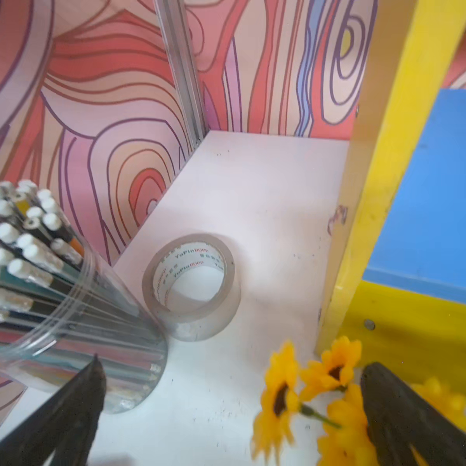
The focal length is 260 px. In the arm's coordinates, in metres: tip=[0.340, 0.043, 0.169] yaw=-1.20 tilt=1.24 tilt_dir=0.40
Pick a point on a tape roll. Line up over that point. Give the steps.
Tape roll: at (192, 287)
Going straight down, the gripper lands at: (252, 444)
Error right in the picture ≈ -0.062 m
Error up in the picture ≈ 0.139 m
Picture right, in the arm's axes = (cos(yaw), sin(yaw)) = (cos(-1.20), sin(-1.20)) = (0.362, -0.932)
Picture up, in the arm's axes = (-sin(yaw), cos(yaw)) = (0.932, 0.362)
Move = error right × picture right + error up × picture up = -0.062 × (0.362, -0.932) + 0.139 × (0.932, 0.362) = (0.107, 0.108) m
Target = tip + move = (0.340, 0.043) + (0.107, 0.108) = (0.447, 0.151) m
Length of the move = √(0.107² + 0.108²) = 0.152 m
Lined up already (within 0.02 m)? 0.152 ≥ 0.02, so no
